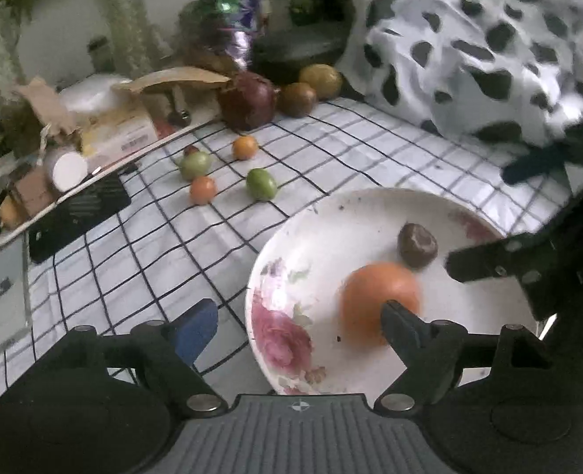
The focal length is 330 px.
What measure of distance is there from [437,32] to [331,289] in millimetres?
448

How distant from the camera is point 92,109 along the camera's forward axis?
41.1cm

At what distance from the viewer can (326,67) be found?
16.87 inches

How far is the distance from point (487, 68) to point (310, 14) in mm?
391

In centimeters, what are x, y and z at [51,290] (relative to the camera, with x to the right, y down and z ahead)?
(-24.5, 5.6, 26.6)

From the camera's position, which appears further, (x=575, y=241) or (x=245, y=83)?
(x=245, y=83)

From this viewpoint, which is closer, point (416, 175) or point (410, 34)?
point (416, 175)

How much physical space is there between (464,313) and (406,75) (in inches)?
12.91

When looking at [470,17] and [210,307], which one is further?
[470,17]

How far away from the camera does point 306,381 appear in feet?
0.613

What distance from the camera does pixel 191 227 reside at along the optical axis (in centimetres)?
30.4

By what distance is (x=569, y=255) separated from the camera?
0.294 ft

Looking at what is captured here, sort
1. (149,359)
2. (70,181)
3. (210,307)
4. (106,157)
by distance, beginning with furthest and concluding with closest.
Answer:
(106,157)
(70,181)
(210,307)
(149,359)

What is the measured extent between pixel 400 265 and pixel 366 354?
0.255 feet

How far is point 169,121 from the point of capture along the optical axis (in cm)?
44.6

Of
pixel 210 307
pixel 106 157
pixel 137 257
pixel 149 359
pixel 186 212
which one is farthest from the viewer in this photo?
pixel 106 157

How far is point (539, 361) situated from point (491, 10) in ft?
1.970

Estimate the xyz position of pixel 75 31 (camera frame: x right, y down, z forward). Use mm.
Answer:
(-632, -587, 656)

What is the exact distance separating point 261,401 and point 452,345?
0.182 ft

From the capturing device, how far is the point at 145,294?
25.6cm

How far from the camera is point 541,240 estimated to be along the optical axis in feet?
0.337

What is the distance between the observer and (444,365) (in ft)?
0.238

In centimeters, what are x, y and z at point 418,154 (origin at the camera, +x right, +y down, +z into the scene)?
(14.3, -9.3, 34.5)
